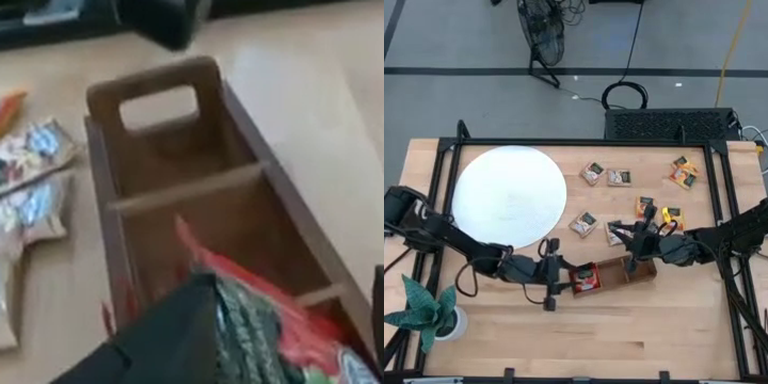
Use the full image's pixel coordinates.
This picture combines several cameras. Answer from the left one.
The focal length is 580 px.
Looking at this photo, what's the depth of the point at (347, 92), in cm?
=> 37.2 centimeters.
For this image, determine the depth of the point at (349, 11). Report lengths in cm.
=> 47.2 centimeters.
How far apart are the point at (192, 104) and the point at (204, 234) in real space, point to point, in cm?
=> 15.7 centimeters.
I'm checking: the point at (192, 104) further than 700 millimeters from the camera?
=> No.
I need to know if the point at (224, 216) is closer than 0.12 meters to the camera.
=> No.
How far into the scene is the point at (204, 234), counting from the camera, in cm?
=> 25.6 centimeters.
